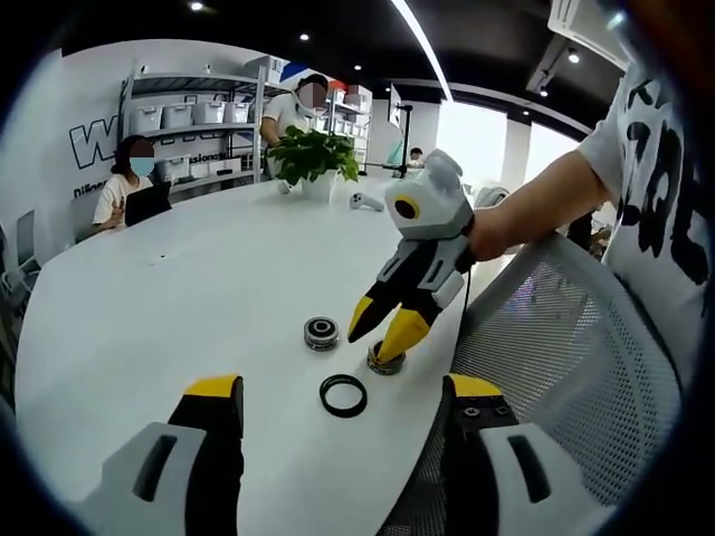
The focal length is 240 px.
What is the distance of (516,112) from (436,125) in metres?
1.985

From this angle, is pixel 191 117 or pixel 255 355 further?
pixel 191 117

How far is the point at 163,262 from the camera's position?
1.299 ft

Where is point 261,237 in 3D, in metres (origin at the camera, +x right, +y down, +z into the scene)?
(-0.221, -0.083, 0.543)

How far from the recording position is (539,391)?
146 millimetres

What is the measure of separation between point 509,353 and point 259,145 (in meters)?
2.690

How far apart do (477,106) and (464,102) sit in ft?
1.054

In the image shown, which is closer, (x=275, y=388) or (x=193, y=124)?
(x=275, y=388)

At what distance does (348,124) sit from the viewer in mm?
3530

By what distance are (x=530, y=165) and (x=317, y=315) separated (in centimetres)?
562.4

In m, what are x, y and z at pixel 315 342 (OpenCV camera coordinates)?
(-0.042, 0.080, 0.257)

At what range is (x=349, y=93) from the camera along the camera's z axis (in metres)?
3.744

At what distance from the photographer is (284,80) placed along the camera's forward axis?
8.401 feet

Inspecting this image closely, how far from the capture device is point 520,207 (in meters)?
0.227

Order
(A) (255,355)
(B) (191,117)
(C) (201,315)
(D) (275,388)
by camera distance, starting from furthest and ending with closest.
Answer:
(B) (191,117) > (C) (201,315) > (A) (255,355) > (D) (275,388)

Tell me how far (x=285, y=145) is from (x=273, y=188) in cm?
36.2

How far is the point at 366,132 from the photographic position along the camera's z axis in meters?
4.098

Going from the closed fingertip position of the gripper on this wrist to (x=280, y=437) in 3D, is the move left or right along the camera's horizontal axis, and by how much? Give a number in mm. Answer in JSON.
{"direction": "left", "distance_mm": 67}

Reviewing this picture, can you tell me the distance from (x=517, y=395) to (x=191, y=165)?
2.694 metres

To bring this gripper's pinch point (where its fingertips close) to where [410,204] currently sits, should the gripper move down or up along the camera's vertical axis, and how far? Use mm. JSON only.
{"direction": "up", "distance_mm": 121}

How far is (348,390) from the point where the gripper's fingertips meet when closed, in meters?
0.120

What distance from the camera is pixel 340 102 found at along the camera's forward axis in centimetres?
312.6

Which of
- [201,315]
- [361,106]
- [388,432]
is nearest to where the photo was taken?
[388,432]

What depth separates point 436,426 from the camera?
7.42 inches

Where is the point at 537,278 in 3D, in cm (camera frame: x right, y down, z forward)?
(24.1, 0.9, 23.9)

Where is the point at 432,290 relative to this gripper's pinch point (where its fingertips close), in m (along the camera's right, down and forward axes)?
(0.063, -0.042, 0.074)
